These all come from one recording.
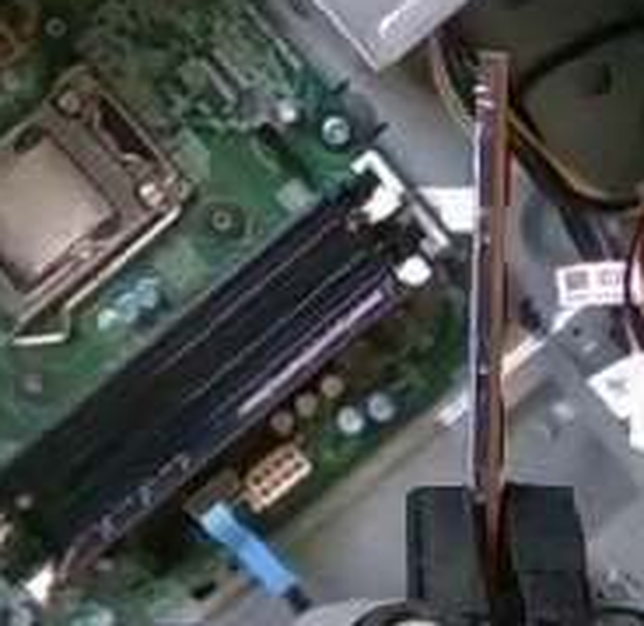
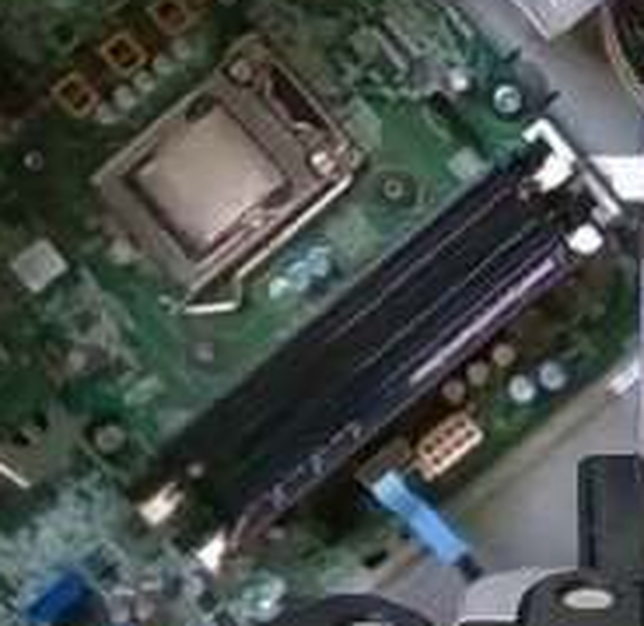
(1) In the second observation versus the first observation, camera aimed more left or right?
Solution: Left.
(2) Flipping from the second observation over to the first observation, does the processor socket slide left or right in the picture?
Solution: Left.
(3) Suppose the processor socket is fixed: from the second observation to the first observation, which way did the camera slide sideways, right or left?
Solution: Right.
